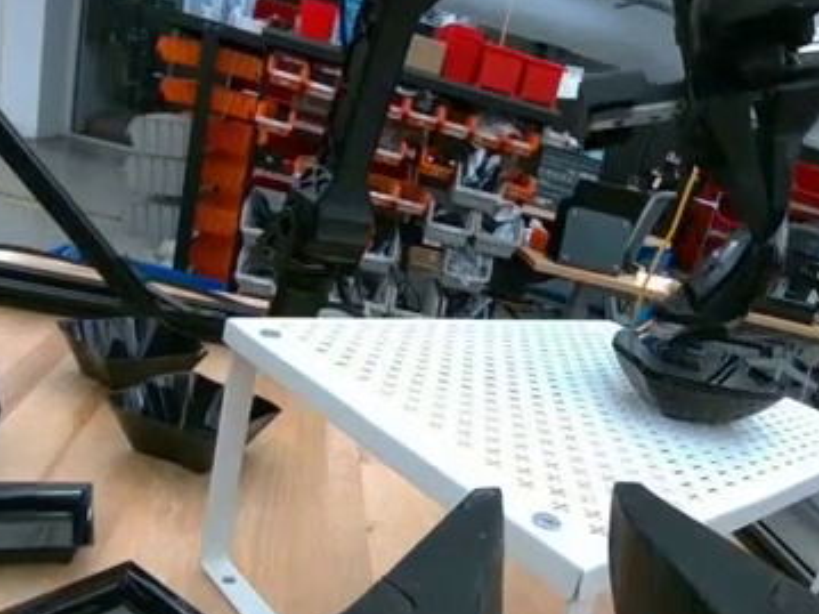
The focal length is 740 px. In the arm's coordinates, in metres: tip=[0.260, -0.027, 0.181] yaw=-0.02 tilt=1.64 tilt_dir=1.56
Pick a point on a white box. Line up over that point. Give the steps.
White box: at (498, 418)
Where the gripper would land: below the picture
Offset right in the picture ≈ 0.012 m
Offset up in the picture ≈ 0.197 m
Picture right, in the arm's axes = (cos(yaw), sin(yaw)) = (cos(-0.02), sin(-0.02)) = (1.000, -0.020)
Picture up, in the arm's axes = (-sin(yaw), cos(yaw)) = (0.020, 1.000)
Move = offset right · picture right + offset up · picture up = 0.012 · (1.000, -0.020) + 0.197 · (0.020, 1.000) = (0.016, 0.197) m
New position = tip + move = (0.260, -0.027) + (0.016, 0.197) = (0.276, 0.170) m
Length of the move = √(0.016² + 0.197²) = 0.198 m
Lined up before moving (within 0.02 m)? 0.198 ≥ 0.02, so no
